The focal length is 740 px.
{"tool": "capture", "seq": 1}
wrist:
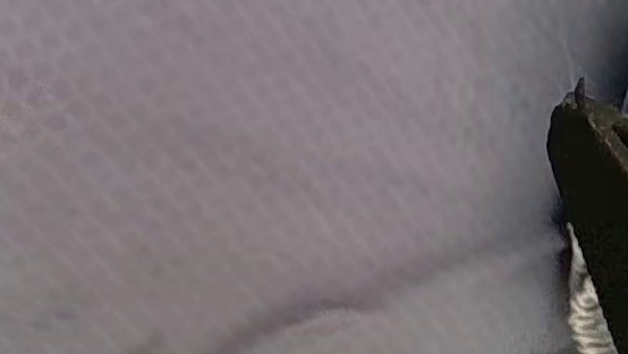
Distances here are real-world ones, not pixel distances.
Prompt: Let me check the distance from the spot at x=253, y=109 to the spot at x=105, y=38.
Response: approx. 5.5 centimeters

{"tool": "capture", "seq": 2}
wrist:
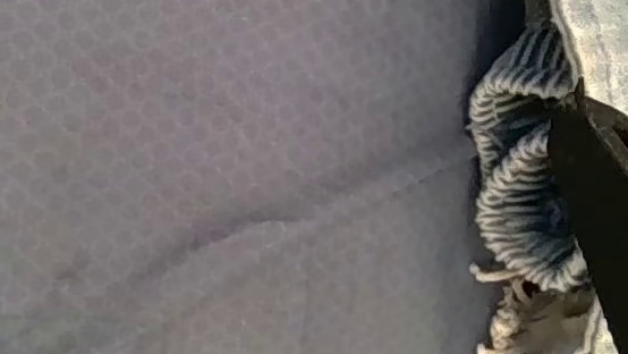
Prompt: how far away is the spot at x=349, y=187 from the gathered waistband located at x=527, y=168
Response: approx. 6.5 centimeters

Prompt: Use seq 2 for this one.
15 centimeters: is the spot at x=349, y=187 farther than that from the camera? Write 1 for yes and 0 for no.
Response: 1

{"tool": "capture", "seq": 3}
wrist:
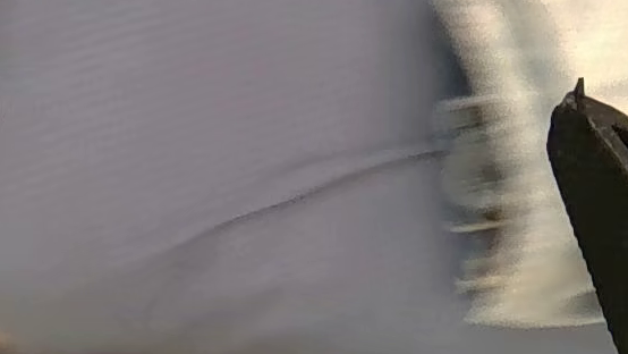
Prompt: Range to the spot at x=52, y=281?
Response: approx. 44.6 centimeters

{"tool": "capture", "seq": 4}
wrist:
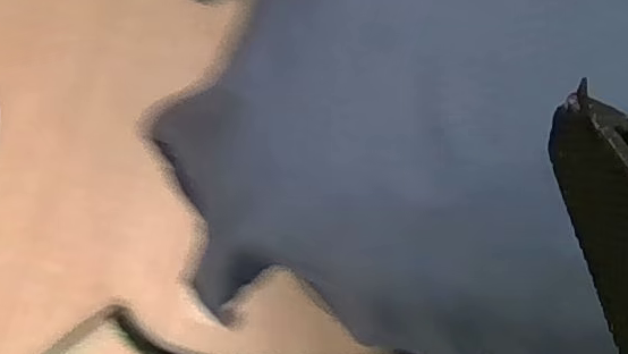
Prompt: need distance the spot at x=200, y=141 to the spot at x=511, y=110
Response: approx. 20.1 centimeters

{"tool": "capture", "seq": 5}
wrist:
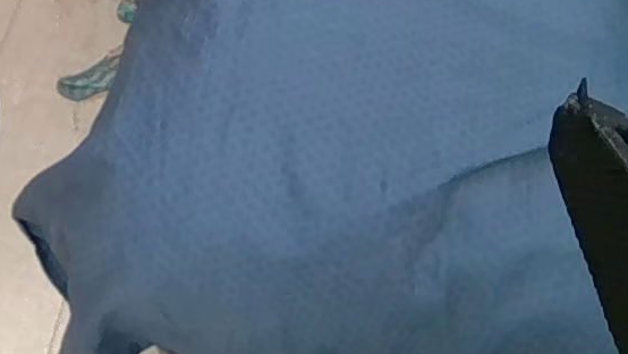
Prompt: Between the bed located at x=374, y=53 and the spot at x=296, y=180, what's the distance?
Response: approx. 9.6 centimeters

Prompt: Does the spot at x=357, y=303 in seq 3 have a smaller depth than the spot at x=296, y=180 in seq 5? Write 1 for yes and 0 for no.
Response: 0

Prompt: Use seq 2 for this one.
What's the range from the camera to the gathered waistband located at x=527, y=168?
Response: approx. 28.0 centimeters

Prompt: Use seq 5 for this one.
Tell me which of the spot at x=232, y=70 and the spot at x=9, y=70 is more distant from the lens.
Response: the spot at x=9, y=70

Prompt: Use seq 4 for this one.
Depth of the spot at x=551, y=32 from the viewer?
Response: approx. 41.3 centimeters

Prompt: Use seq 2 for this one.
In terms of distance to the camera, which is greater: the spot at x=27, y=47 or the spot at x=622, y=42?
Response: the spot at x=622, y=42

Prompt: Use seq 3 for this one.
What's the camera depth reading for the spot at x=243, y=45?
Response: approx. 49.3 centimeters

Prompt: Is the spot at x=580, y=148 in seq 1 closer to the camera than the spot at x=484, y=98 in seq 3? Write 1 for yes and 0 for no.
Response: 1

